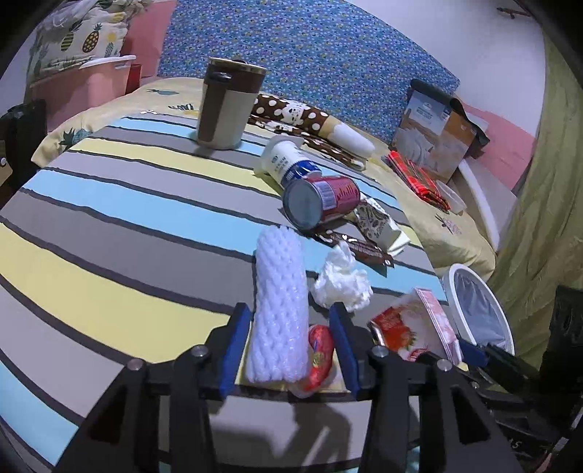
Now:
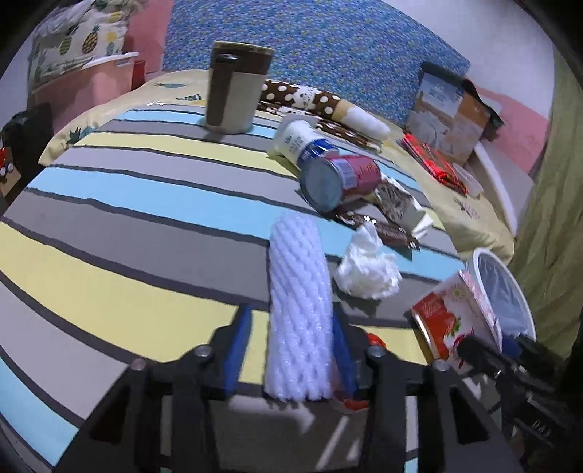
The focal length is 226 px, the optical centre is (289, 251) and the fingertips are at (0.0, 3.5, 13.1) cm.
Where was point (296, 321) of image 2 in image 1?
[276, 329]
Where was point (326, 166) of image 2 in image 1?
[308, 187]
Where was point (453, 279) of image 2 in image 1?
[411, 296]
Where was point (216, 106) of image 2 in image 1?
[208, 123]
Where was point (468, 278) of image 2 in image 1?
[427, 295]
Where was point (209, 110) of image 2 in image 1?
[201, 125]
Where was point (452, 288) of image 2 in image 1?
[410, 304]
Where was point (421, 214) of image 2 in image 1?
[396, 233]
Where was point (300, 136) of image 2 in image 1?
[286, 157]
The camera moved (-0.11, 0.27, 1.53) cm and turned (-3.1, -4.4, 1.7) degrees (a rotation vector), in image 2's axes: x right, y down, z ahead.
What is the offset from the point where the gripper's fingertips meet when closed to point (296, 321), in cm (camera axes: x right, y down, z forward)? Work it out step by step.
In image 1: (276, 329)
Lens distortion: small
Without the rotation = (276, 329) rotated by (3.1, 4.4, -1.7) degrees = (296, 316)
Disparity in y = 316 - 321 = -5 px, too small to triangulate
Depth: about 9.9 cm
Right of the camera = (x - centre x) * depth / focal length = (296 - 289) * 9.9 / 226 = 0.3 cm
Down from the camera = (y - centre y) * depth / focal length = (321 - 251) * 9.9 / 226 = 3.1 cm
From the fingertips = (right, down, depth) - fingertips = (0.3, 3.1, 9.9) - (0.0, 3.5, 13.1) = (0.3, -0.4, -3.2) cm
Would closing now pinch that exact spot? maybe
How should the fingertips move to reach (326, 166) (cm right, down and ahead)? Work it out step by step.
In image 1: (308, 187)
Lens distortion: small
Without the rotation = (308, 187) rotated by (3.1, 4.4, -1.7) degrees = (324, 172)
Disparity in y = 172 - 166 = 6 px, too small to triangulate
Depth: about 18.6 cm
Right of the camera: about 3.3 cm
Down from the camera: about -7.4 cm
From the fingertips = (right, down, depth) - fingertips = (3.3, -7.4, 18.6) - (0.0, 3.5, 13.1) = (3.3, -10.9, 5.5) cm
Would closing now pinch that exact spot? no
